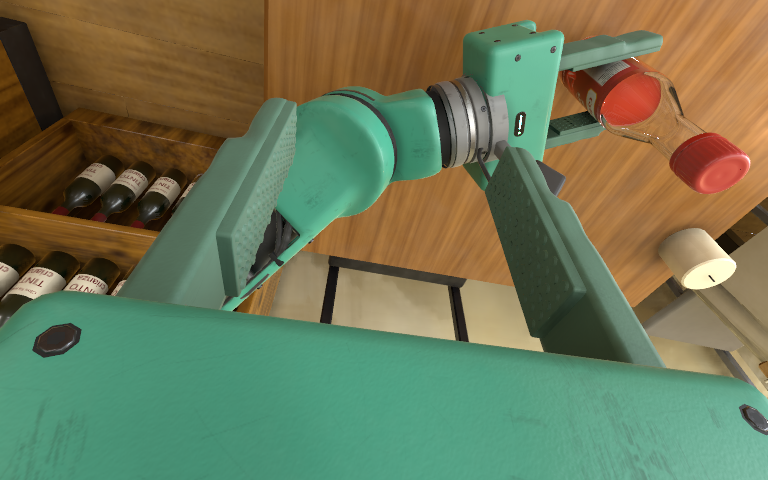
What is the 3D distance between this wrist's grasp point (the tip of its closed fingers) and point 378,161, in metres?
0.093

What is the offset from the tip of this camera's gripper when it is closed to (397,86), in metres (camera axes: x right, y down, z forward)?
(0.008, -0.117, 0.219)

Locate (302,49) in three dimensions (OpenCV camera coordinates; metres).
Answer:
(-0.077, -0.180, 0.338)

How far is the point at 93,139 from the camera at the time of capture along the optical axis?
1142 mm

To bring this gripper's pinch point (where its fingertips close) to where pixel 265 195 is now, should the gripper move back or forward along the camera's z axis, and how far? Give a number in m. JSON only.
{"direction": "back", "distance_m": 0.041}

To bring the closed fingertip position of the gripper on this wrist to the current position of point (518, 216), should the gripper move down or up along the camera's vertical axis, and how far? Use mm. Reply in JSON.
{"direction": "down", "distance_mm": 30}

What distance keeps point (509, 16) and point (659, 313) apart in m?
1.215

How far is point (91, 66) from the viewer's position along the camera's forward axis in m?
1.066

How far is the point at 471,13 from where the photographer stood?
0.316 meters

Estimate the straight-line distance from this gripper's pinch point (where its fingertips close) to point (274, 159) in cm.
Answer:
5.6

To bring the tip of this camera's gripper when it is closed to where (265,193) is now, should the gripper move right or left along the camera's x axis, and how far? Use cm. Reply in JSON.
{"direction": "left", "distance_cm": 3.9}

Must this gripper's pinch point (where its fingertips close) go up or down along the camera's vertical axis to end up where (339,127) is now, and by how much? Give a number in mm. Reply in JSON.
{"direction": "up", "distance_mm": 34}

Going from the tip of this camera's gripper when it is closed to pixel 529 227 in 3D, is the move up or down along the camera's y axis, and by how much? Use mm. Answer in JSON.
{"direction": "down", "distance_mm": 34}

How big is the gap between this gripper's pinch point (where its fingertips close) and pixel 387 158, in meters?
0.099

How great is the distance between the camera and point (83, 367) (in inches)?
1.55

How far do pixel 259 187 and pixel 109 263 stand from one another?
1053 millimetres

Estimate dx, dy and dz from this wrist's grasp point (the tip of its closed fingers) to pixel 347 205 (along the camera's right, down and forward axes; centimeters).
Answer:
(-3.2, 1.3, 11.3)

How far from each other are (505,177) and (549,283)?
5.1 centimetres

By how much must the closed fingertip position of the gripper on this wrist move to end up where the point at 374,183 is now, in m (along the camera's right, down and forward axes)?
(-0.012, -0.001, 0.101)

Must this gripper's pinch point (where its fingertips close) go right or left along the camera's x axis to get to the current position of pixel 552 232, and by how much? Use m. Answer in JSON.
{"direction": "right", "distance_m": 0.041}
